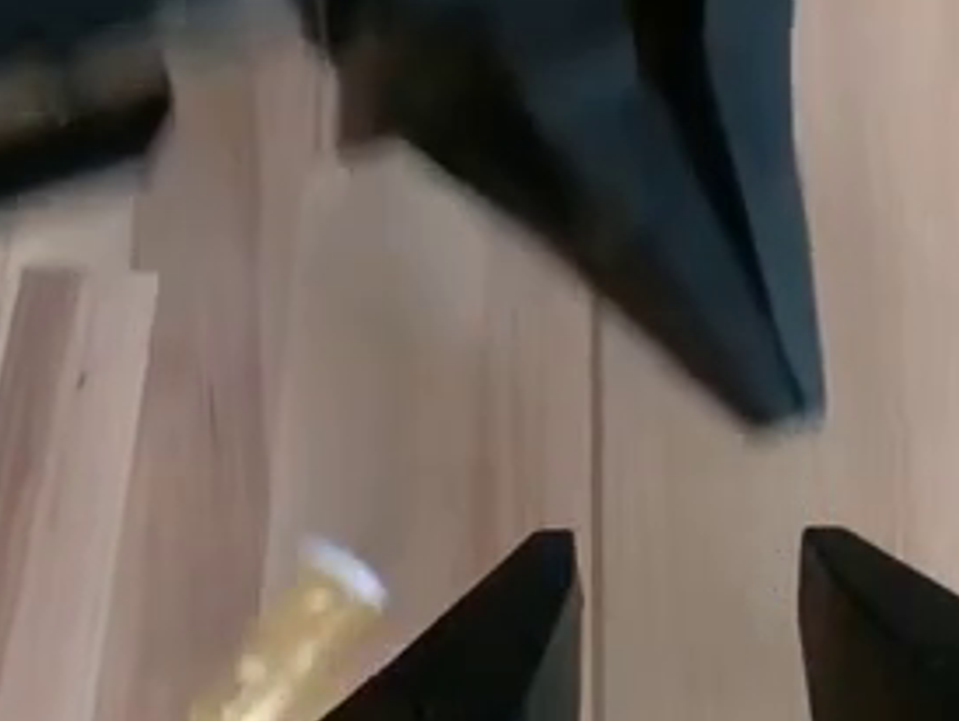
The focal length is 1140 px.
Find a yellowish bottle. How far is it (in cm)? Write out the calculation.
Pixel: (288, 649)
Opposite edges: (253, 630), (327, 678)
Span in the image = √((327 − 253)² + (678 − 630)²) = 88 px
Actual span ≈ 2.6 cm
Depth = focal length × actual span / span in the image = 1140 × 2.6 / 88 = 33.7 cm
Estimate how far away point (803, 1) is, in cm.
27.5
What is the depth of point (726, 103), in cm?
15.6
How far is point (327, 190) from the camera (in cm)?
39.8
